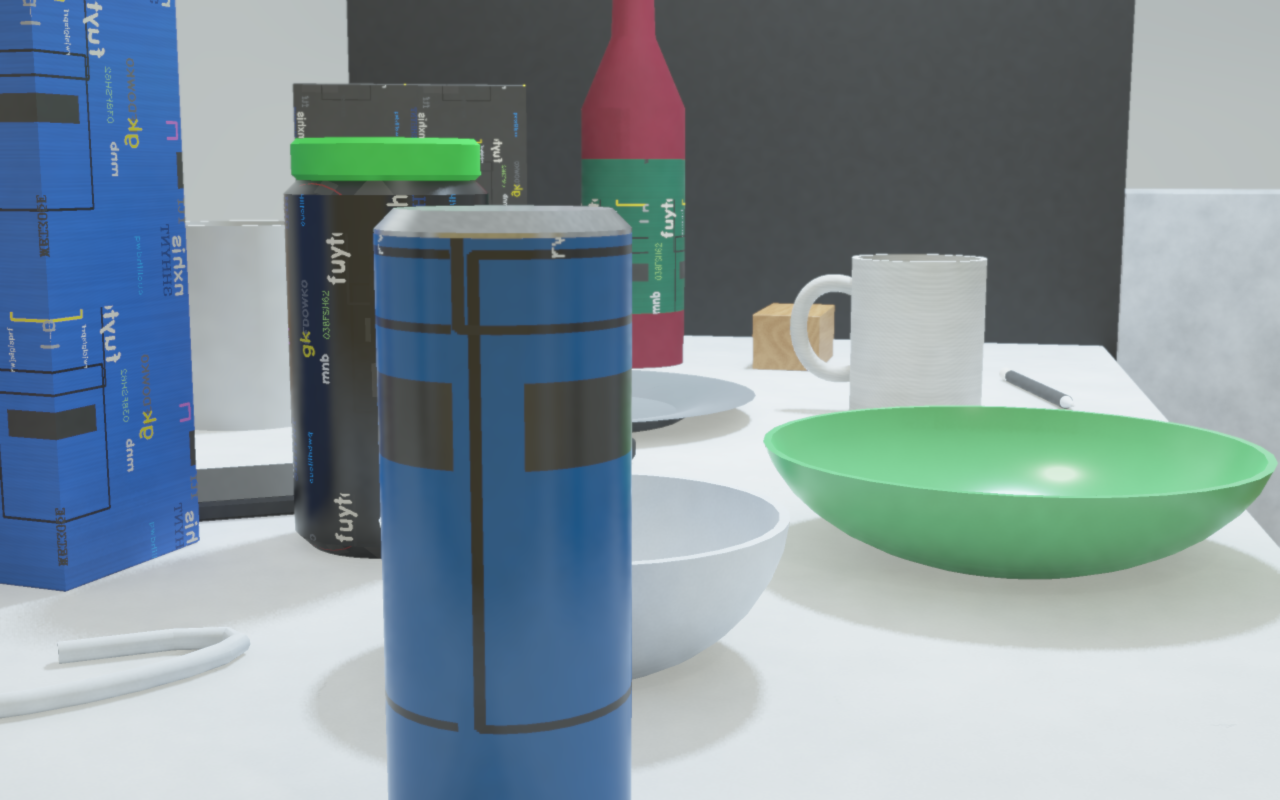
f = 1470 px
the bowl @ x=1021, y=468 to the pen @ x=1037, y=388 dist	323 mm.
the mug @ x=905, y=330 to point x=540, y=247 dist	573 mm.
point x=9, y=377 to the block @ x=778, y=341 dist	643 mm.
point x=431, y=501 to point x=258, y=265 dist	544 mm.
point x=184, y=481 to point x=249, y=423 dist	258 mm.
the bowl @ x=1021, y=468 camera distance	623 mm.
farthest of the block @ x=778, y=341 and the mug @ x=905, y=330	The block.
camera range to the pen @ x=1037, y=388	931 mm.
